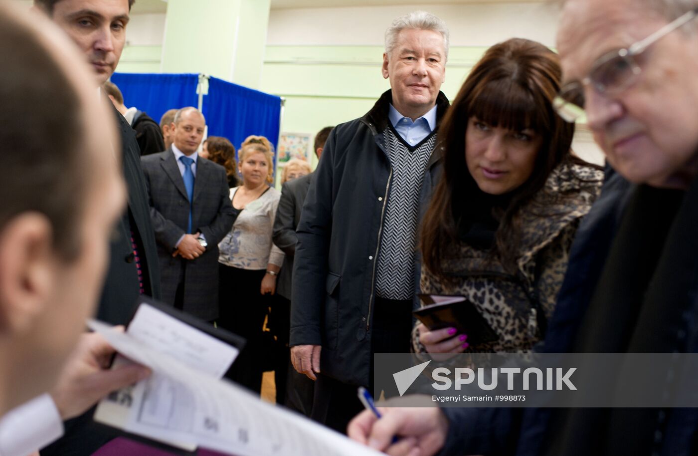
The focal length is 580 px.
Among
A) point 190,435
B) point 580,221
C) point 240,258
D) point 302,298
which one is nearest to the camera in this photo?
point 190,435

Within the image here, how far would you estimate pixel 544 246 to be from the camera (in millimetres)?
1330

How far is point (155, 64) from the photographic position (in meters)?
11.2

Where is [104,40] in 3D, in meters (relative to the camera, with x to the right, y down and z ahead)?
(-0.70, -0.54, 1.67)

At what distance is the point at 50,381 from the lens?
601 mm

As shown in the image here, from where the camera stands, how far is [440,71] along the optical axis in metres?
2.26

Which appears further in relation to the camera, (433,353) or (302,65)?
(302,65)

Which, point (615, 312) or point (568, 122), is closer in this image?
point (615, 312)

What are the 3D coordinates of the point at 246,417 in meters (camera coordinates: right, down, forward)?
(-0.13, 0.23, 0.73)

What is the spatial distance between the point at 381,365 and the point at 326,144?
2.84 feet

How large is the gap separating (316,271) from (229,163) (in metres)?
2.87

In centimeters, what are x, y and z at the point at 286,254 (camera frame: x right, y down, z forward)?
(-41, 17, 382)

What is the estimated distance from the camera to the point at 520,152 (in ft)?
4.85

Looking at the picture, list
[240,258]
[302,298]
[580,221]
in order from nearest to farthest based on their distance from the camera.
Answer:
[580,221] < [302,298] < [240,258]

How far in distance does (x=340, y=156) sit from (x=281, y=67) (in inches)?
356

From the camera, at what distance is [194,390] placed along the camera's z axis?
767 mm

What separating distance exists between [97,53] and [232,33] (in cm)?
682

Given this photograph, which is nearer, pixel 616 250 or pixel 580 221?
pixel 616 250

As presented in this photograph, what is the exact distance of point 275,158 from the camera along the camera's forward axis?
9234 millimetres

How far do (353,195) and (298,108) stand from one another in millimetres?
8916

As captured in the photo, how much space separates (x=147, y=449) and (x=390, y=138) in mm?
1351

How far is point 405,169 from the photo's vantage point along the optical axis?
212 cm

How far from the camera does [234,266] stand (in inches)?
159
